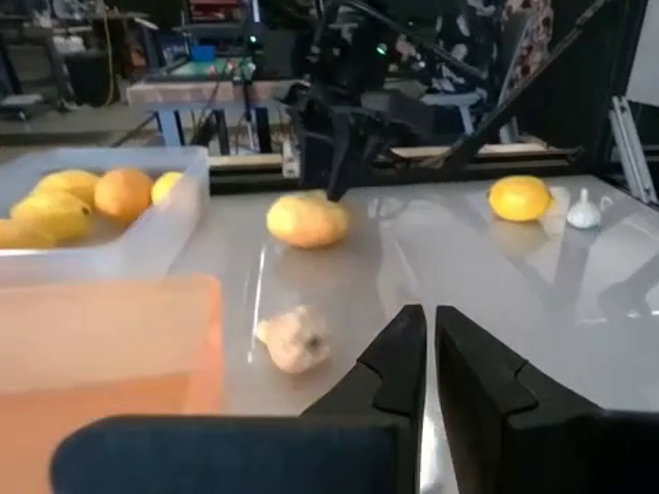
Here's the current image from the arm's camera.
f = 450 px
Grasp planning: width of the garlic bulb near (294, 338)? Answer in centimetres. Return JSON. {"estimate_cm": 3.9}
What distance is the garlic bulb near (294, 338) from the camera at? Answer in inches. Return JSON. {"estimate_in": 10.4}
